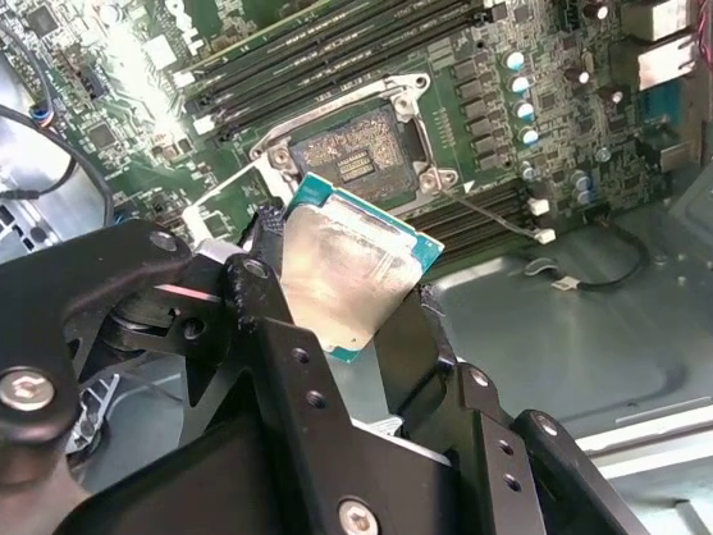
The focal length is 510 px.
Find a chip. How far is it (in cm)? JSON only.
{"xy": [42, 22], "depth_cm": 24.7}
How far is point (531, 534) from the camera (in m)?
0.076
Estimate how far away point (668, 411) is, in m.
0.198
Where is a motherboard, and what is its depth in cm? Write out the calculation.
Pixel: (543, 111)
Opposite edges: (58, 131), (700, 131)
Apparent size = 700 − 58 = 642 px
Actual size ≈ 33.1 cm
Depth = focal length × actual size ÷ apparent size = 510 × 33.1 ÷ 642 = 26.3 cm
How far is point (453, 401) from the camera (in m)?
0.110
